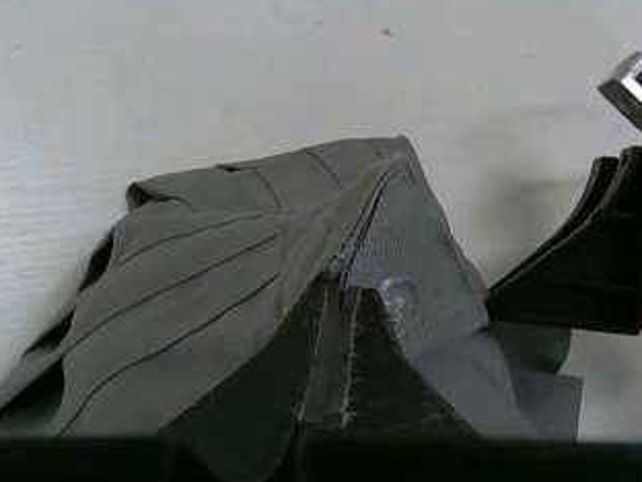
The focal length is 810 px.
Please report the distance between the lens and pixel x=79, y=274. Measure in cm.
The estimated depth of pixel x=79, y=274 from the camera is 38 centimeters.
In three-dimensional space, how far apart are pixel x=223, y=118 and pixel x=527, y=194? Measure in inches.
Going straight from pixel x=223, y=118 to pixel x=527, y=194 covers 10 inches.
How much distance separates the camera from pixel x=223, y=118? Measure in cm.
Pixel x=223, y=118 lies at roughly 45 centimeters from the camera.
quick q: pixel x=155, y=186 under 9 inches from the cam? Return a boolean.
False
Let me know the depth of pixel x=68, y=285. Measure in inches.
The distance between the lens and pixel x=68, y=285 is 15 inches.
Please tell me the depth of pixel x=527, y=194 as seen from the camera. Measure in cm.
Along the camera's viewing axis, pixel x=527, y=194 is 57 centimeters out.
